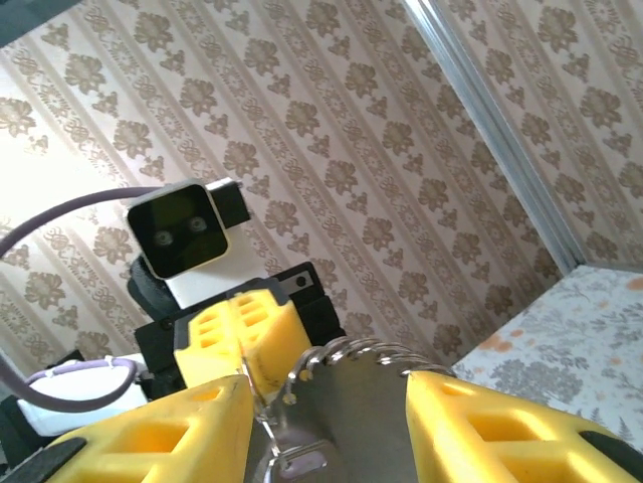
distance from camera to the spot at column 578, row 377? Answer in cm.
56.2 cm
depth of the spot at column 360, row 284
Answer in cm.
79.2 cm
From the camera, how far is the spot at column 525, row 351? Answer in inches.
26.6 in
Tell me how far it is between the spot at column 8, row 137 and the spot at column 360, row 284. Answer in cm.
68.4 cm
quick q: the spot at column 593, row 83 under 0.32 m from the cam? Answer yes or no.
No
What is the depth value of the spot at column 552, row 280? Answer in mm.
865 mm
